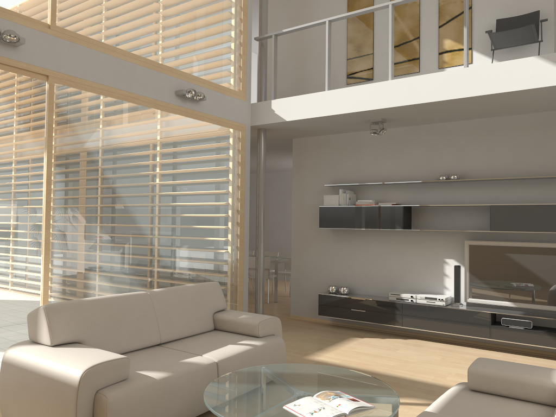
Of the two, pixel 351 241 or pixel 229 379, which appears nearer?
pixel 229 379

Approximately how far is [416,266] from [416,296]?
434 mm

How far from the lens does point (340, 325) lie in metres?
6.72

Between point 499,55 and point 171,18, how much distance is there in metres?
3.81

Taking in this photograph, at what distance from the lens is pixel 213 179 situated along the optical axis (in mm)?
5777

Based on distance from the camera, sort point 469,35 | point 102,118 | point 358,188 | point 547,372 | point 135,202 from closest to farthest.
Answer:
point 547,372
point 102,118
point 135,202
point 469,35
point 358,188

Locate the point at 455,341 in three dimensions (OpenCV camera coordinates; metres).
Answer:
(2.15, 1.61, 5.83)

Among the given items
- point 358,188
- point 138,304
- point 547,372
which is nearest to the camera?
point 547,372

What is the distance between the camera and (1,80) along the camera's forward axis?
381 centimetres

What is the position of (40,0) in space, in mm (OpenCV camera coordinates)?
(-2004, -1757, 4072)

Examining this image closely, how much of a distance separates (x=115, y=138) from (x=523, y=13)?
4.75 metres

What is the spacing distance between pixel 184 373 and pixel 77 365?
2.31 feet

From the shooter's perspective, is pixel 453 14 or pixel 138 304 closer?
pixel 138 304

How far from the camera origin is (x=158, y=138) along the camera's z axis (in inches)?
200

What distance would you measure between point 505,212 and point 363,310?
2.11 meters

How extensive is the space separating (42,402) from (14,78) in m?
2.52

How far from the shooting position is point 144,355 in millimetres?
3550

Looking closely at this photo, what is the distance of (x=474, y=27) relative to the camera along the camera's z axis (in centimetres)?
585

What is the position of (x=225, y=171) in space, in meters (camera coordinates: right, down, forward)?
(-0.65, -0.46, 5.95)

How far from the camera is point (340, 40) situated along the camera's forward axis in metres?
6.89

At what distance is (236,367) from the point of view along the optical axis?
366 centimetres

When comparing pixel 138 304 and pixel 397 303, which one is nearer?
pixel 138 304

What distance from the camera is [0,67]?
3.80 metres
